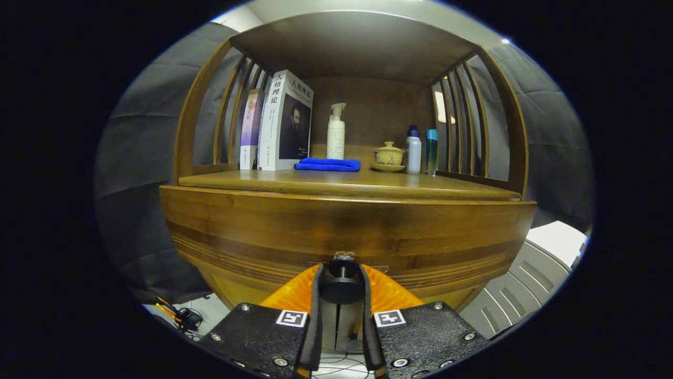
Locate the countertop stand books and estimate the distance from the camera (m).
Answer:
[284,123], 0.314 m

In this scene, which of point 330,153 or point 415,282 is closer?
point 415,282

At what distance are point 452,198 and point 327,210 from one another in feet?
0.42

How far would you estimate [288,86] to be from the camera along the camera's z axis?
0.950 ft

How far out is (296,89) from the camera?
1.057 feet

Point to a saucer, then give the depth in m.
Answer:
(388,168), 0.380 m

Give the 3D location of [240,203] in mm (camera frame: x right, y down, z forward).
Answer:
(-108, 9, 160)

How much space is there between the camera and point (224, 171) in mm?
287

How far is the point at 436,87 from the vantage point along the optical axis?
0.38 metres

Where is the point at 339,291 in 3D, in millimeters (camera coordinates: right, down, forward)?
(-2, 86, 117)

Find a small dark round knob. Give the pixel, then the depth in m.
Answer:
(342, 284), 0.116 m

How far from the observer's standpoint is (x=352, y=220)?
0.507 feet

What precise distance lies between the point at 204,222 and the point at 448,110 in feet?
1.92

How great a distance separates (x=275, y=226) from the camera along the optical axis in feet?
0.53

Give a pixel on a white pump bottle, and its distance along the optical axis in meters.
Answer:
(336, 132), 0.388 meters

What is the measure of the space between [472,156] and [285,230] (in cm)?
37.8

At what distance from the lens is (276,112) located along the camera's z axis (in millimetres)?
286

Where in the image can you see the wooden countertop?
(347,183)

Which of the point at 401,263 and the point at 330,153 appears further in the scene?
the point at 330,153

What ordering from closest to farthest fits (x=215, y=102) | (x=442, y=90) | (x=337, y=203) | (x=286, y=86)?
(x=337, y=203) < (x=286, y=86) < (x=442, y=90) < (x=215, y=102)

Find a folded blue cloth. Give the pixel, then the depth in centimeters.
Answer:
(327, 164), 36.4 centimeters

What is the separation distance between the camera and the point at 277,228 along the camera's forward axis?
6.32 inches

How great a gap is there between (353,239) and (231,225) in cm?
13.9
